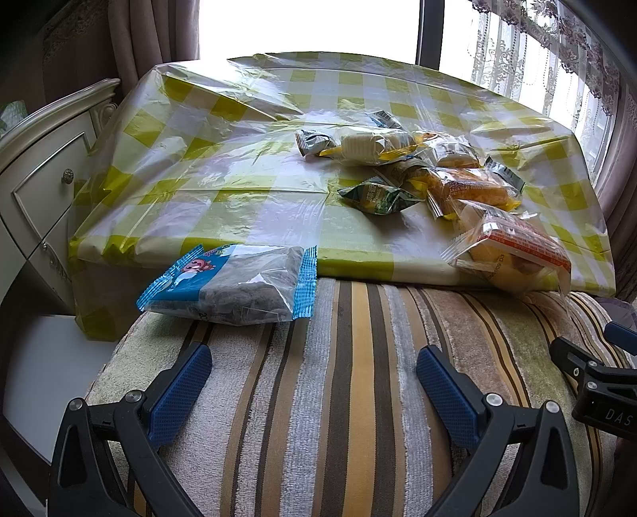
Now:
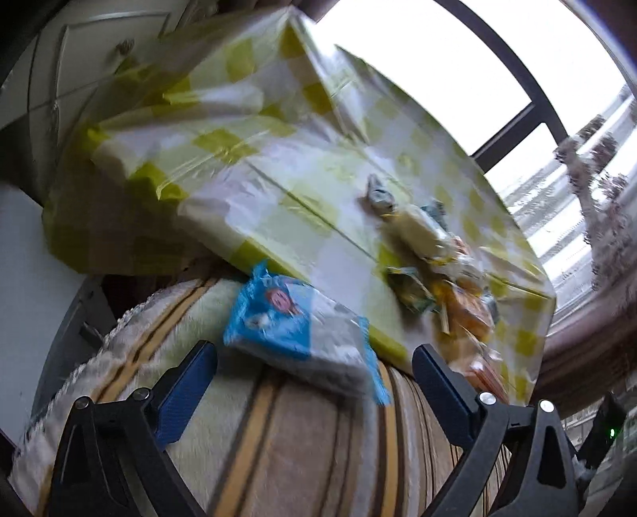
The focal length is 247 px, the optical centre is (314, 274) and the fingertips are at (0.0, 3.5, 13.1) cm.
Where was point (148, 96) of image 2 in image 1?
[96, 196]
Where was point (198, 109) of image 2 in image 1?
[136, 181]
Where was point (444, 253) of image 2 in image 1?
[392, 144]
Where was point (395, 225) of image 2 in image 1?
[339, 155]
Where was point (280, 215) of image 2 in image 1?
[214, 209]
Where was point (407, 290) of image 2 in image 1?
[367, 198]
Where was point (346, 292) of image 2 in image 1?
[289, 232]
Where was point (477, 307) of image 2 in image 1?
[477, 177]
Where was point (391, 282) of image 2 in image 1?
[350, 202]
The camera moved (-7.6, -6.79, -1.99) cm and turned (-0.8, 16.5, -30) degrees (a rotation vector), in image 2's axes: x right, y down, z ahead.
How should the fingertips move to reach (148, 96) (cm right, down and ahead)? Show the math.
Same point in image 1: (96, 196)
Lens distortion: too large to triangulate
Depth ≈ 15.1 cm
Right of the camera ≈ -16.3 cm
Down from the camera ≈ -17.6 cm
Offset = (right, down, depth) - fingertips = (-16.3, -17.6, 15.1) - (0.0, 3.5, 13.1) = (-16.3, -21.1, 2.0) cm
Would closing now pinch that exact spot? no
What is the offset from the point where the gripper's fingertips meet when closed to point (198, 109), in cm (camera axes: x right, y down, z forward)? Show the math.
Same point in image 1: (136, 181)
Lens distortion: too large to triangulate
Depth ≈ 19.7 cm
Right of the camera ≈ -12.3 cm
Down from the camera ≈ -17.6 cm
Offset = (right, down, depth) - fingertips = (-12.3, -17.6, 19.7) - (0.0, 3.5, 13.1) = (-12.3, -21.1, 6.6) cm
Would closing now pinch that exact spot? no
